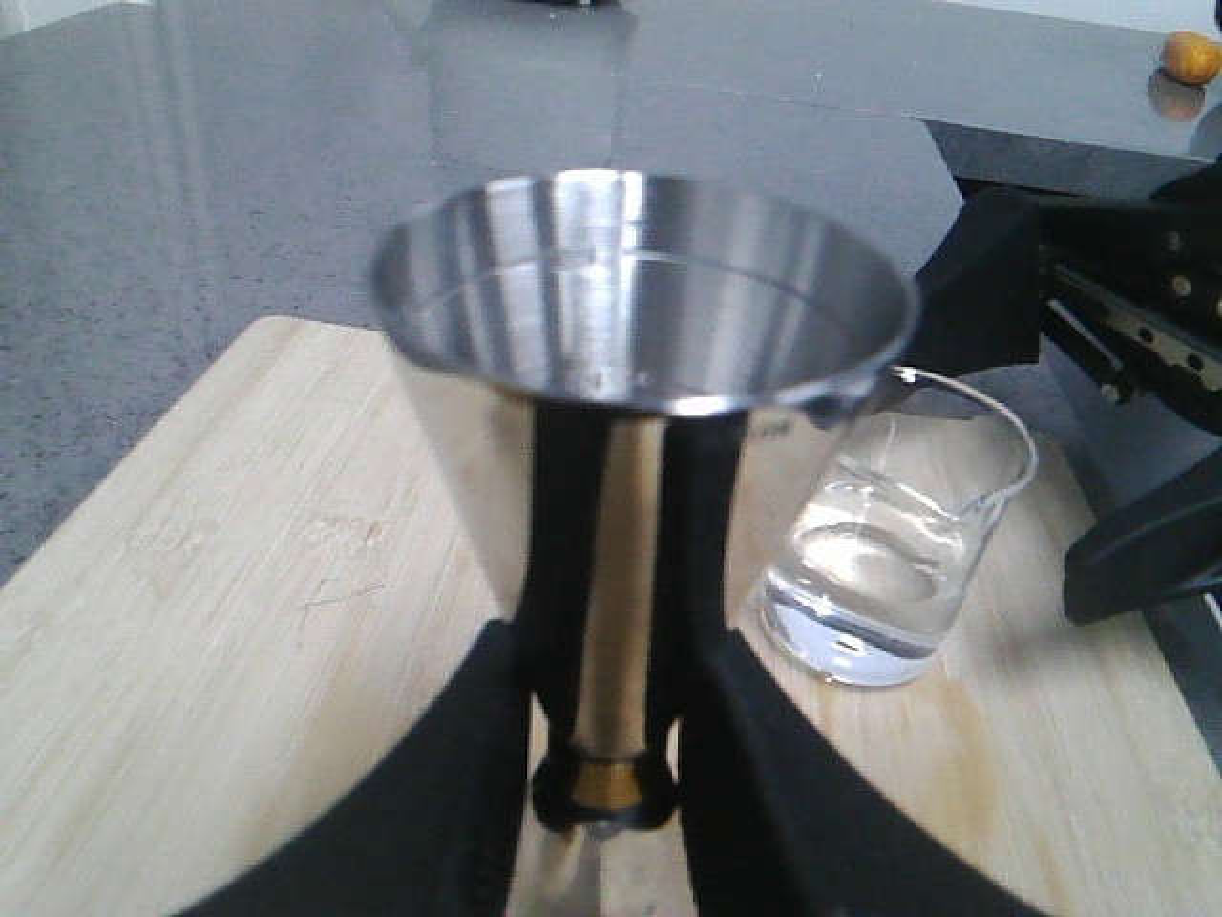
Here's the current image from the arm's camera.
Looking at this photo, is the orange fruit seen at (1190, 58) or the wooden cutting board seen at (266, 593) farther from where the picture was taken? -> I'd go with the orange fruit.
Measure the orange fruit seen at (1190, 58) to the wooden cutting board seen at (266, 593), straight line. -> About 1.025 m.
